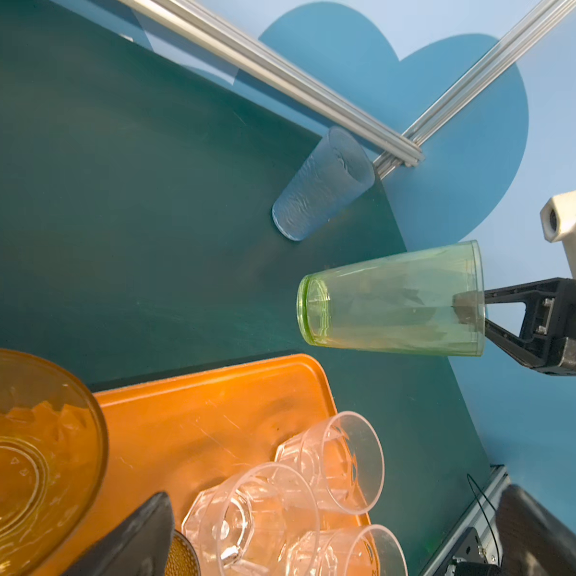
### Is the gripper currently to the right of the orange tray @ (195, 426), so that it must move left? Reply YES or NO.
YES

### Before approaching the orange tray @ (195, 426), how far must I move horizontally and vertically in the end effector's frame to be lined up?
Move 0.125 m to the left and 0.129 m down.

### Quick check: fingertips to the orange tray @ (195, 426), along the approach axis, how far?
The orange tray @ (195, 426) is 0.165 m ahead.

